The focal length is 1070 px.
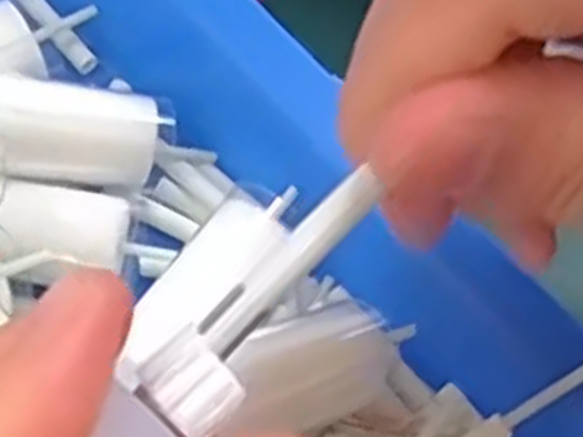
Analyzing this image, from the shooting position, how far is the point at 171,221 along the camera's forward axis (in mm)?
231

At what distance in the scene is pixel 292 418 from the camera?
0.625ft

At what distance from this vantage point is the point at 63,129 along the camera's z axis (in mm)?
212

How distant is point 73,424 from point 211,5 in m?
0.139

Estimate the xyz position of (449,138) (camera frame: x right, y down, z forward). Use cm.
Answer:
(1.8, -0.9, 12.1)

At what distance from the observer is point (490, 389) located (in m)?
0.208

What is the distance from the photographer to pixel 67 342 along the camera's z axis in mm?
104

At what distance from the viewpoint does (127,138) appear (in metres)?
0.219

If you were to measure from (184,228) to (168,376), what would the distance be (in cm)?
11.9

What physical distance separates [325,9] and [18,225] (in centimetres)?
12.1

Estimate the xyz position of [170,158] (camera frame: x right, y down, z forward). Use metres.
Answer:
(-0.026, -0.013, 0.233)

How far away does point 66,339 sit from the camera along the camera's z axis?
0.104 m

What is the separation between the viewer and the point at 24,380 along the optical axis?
0.101m

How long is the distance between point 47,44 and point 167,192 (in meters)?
0.047

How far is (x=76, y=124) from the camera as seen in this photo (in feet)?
0.702

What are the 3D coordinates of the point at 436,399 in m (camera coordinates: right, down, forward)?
(0.029, 0.036, 0.211)
